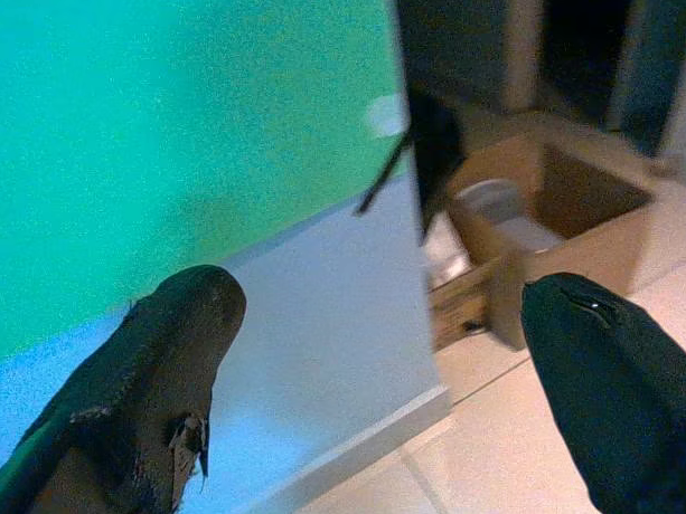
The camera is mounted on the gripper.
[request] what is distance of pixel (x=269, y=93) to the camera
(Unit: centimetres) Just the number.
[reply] 39.3
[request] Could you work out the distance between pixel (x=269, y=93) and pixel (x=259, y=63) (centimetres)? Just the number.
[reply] 2.6
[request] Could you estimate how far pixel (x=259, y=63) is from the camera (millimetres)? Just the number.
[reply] 376
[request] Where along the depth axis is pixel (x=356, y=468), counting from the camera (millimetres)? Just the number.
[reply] 823
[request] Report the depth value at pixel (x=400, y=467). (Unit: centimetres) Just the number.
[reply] 82.4
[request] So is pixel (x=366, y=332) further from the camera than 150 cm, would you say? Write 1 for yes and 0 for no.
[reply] 0
